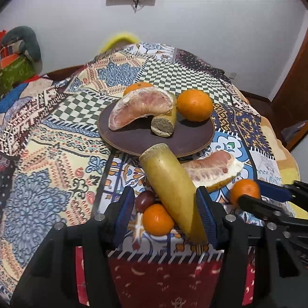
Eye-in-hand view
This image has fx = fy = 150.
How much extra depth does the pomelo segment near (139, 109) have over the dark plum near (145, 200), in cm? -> Around 5.6 cm.
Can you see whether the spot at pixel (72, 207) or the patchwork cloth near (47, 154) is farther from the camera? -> The patchwork cloth near (47, 154).
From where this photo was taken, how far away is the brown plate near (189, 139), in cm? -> Around 21.9 cm.
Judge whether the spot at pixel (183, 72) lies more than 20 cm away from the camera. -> Yep.
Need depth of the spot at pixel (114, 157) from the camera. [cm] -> Around 19.4 cm.
